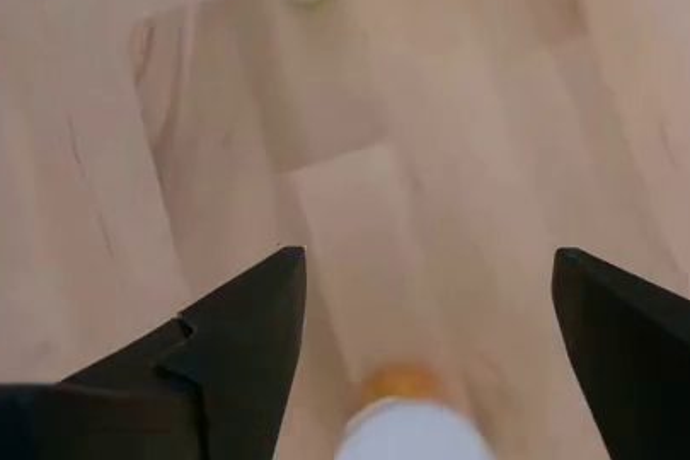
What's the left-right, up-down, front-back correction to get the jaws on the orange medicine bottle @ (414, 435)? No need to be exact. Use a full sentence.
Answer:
The three-part move needed to put the fingertips on the orange medicine bottle @ (414, 435) is 0 cm left, 6 cm down and 2 cm forward.
